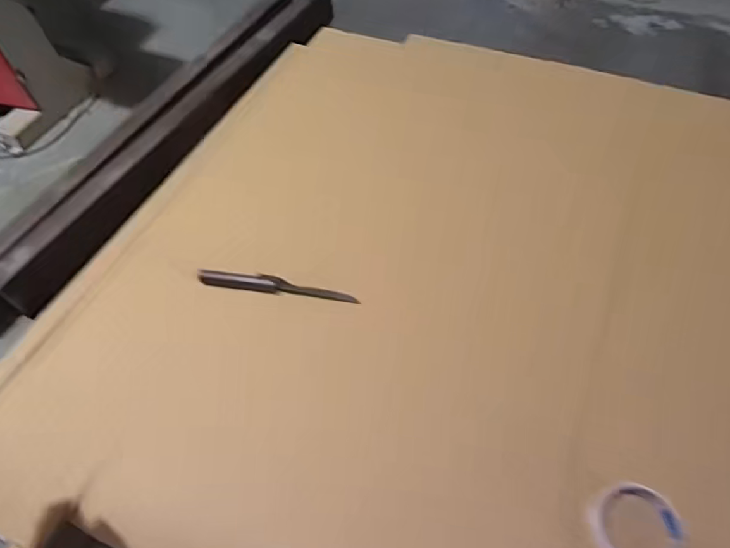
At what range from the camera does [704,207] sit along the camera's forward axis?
819mm

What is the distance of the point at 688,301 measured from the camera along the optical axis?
2.541ft

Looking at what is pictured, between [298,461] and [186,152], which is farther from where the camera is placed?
[186,152]

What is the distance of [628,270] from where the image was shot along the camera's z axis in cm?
86.9

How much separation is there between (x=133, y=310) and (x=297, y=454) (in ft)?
0.99

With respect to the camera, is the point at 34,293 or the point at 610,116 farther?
the point at 610,116

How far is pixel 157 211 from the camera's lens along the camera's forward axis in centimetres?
80.1

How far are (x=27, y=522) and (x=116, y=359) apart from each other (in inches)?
8.12

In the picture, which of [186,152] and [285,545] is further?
[186,152]

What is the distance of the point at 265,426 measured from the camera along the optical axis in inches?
25.32

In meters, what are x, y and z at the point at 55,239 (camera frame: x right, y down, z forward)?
(-0.466, -0.046, 0.771)

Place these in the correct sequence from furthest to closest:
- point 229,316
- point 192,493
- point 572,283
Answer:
point 572,283 > point 229,316 > point 192,493

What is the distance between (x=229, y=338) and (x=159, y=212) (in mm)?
271

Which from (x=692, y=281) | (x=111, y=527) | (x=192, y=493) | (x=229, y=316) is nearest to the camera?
(x=111, y=527)

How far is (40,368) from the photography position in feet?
2.13

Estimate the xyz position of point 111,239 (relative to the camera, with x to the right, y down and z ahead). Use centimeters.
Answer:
(-38.9, -4.7, 78.0)

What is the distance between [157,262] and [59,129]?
6.920ft

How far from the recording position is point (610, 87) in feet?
3.28

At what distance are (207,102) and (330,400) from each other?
601mm

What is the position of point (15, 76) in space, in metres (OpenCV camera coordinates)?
(-1.482, -0.818, 2.267)

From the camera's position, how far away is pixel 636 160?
956mm

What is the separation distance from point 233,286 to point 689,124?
0.82 metres

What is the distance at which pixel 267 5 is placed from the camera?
3.727 feet
